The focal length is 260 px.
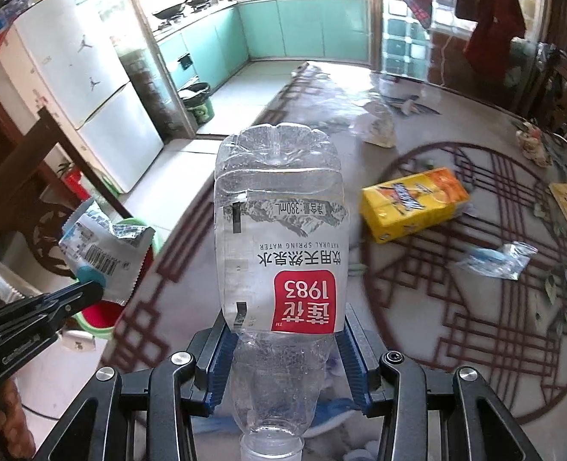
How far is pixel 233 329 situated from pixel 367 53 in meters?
2.671

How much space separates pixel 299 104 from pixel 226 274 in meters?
0.459

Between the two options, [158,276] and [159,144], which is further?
[159,144]

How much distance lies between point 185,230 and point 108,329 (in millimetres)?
236

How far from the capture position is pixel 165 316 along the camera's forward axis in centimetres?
28.0

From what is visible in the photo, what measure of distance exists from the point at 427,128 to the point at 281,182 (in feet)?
1.382

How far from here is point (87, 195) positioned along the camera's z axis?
1.540 m

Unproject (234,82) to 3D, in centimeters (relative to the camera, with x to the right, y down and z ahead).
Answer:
(-47.4, -142.9, 223.0)

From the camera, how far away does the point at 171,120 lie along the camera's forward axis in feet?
5.625

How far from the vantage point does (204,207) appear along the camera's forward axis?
0.362m

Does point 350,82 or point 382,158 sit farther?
point 350,82

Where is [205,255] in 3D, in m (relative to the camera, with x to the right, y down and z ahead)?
(-0.097, 0.031, 0.318)

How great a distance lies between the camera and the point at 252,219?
0.096m

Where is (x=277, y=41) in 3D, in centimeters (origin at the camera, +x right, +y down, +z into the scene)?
(-6.2, -193.8, 219.4)

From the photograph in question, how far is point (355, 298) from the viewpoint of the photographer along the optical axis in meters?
0.261

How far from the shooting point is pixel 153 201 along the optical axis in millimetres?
1493

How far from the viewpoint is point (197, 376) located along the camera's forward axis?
0.070 meters

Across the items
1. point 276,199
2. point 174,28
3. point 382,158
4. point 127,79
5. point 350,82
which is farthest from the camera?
point 174,28

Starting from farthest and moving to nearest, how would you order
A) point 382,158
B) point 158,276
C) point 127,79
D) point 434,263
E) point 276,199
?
point 127,79 > point 382,158 > point 158,276 > point 434,263 > point 276,199

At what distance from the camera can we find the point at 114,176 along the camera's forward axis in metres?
1.440

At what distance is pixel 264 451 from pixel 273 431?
1.3cm

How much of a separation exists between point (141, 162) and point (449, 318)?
1917mm
